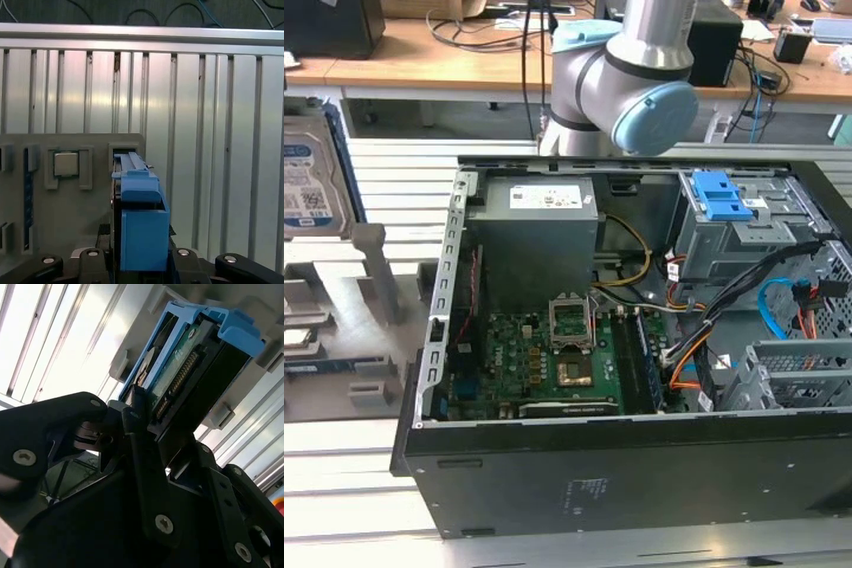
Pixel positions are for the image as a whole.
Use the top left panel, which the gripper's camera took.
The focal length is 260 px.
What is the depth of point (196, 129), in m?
0.369
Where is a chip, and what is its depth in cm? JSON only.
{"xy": [66, 163], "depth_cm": 35.1}
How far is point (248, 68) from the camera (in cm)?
36.3
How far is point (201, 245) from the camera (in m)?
0.365
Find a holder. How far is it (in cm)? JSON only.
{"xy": [66, 199], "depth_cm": 36.0}
